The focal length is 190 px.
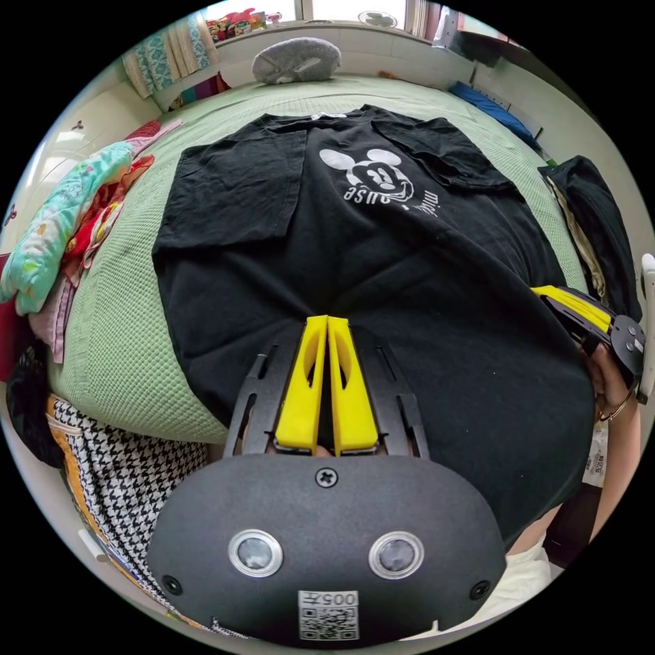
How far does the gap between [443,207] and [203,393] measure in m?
0.345

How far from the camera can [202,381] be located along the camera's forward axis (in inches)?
6.26

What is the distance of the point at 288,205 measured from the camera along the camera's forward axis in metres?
0.181

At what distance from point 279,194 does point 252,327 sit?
15.6 cm

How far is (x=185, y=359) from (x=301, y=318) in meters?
0.128

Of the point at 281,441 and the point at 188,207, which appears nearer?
the point at 281,441

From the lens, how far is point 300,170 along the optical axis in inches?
7.39

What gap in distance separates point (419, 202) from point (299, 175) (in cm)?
15.1

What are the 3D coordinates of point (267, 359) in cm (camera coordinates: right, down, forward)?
(-3.2, 1.3, 9.4)

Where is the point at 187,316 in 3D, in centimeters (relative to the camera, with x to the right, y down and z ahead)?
(-14.9, -1.8, 16.6)

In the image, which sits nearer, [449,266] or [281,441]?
[281,441]

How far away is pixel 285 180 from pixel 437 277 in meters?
0.206

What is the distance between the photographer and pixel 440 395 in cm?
14.5

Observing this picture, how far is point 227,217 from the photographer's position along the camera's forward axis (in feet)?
0.585

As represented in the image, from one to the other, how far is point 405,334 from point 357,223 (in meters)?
0.119

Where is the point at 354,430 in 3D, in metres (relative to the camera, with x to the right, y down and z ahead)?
(0.009, 0.037, 0.066)

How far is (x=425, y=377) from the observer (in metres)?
0.151

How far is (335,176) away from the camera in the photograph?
7.39 inches

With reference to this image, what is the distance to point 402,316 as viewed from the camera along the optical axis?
0.536ft

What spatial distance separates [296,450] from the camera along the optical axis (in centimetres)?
6.2
